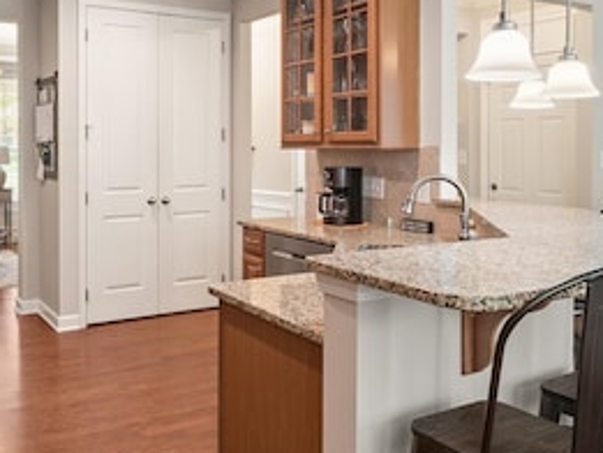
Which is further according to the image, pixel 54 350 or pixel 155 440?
pixel 54 350

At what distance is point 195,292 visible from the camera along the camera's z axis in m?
5.16

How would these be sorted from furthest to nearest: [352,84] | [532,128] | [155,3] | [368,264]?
[532,128] → [155,3] → [352,84] → [368,264]

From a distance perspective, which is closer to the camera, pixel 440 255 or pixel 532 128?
pixel 440 255

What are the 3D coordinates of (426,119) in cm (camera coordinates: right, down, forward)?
(64, -59, 361)

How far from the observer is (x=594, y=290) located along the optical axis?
1310 mm

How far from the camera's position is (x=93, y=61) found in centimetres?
440

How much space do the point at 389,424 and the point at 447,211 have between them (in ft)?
6.67

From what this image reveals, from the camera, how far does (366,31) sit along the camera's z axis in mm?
3585

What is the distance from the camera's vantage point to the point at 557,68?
2747mm

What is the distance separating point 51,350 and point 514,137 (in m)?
4.04

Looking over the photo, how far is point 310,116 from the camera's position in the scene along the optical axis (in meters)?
4.14

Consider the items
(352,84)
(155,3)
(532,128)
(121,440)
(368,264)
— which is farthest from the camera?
(532,128)

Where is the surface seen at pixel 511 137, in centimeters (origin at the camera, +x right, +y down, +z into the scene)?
(171, -78, 578)

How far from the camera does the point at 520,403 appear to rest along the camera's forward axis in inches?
79.9

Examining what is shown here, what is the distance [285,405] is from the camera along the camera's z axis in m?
1.85

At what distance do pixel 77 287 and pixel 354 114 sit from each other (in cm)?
230

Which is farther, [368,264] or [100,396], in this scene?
[100,396]

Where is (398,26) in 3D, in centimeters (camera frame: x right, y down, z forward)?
(50, -108, 353)

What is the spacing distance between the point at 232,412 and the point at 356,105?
2.13 meters

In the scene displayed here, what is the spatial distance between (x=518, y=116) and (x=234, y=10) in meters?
2.51

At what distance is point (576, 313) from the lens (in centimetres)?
225

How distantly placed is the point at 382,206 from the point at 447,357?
231 centimetres
